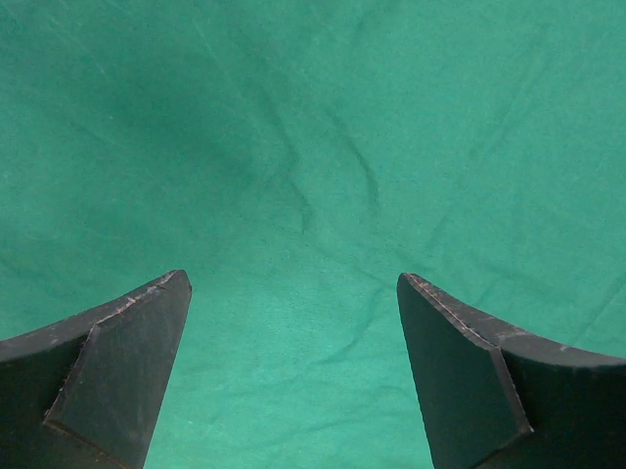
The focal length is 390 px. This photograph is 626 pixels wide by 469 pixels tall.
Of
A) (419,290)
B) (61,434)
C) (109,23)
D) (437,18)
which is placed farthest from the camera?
(437,18)

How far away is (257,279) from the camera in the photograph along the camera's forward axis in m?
0.267

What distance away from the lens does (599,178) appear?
0.924ft

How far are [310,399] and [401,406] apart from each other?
0.266 ft

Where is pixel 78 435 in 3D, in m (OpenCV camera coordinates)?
(-0.048, 0.042, 0.080)

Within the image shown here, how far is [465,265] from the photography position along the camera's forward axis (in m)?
0.289

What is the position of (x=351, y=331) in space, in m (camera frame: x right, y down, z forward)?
(0.035, 0.071, 0.292)

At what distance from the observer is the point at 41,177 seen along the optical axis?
0.224 metres

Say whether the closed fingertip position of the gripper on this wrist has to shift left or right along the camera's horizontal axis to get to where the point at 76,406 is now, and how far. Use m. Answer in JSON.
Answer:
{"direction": "left", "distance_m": 0.042}

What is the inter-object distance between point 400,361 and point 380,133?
0.591ft

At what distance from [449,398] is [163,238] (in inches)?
7.96

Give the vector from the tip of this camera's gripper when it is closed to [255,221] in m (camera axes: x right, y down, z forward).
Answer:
(-0.027, -0.028, 0.104)

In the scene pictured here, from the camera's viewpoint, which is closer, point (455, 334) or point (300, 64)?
point (455, 334)

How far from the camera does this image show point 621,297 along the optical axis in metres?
0.323

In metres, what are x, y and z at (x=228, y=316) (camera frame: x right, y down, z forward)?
(-0.055, 0.055, 0.273)

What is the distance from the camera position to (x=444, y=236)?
0.278 meters

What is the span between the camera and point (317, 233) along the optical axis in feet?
0.861

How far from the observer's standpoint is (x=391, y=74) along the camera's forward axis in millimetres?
236

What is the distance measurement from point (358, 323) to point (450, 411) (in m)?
0.196

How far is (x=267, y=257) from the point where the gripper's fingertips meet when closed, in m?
0.115

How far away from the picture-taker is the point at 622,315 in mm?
330

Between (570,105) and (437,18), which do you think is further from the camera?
(570,105)

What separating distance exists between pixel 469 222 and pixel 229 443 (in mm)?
256

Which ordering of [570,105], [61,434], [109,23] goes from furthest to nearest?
[570,105], [109,23], [61,434]

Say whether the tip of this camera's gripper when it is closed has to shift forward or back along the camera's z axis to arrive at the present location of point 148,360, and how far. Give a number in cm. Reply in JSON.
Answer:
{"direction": "back", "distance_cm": 3.6}

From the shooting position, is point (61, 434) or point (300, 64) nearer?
point (61, 434)

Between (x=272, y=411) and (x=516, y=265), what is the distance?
0.737 feet
